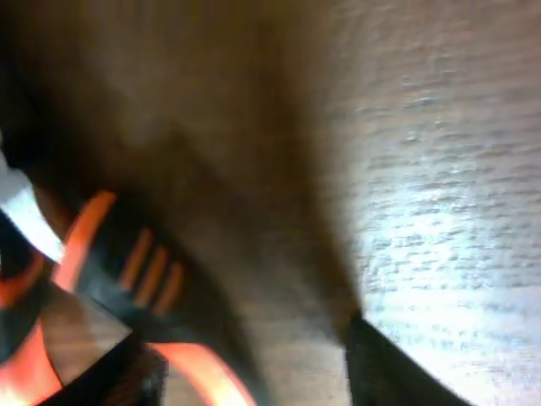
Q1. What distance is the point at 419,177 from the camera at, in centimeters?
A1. Its depth is about 7.6 cm.

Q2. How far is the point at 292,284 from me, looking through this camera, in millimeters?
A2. That's 89 mm.

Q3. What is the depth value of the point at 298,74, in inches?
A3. Somewhere near 2.6 in.

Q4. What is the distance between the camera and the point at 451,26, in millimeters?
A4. 62 mm.

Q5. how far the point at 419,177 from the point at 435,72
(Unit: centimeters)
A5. They're about 2.1 cm apart.

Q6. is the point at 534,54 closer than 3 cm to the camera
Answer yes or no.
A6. no

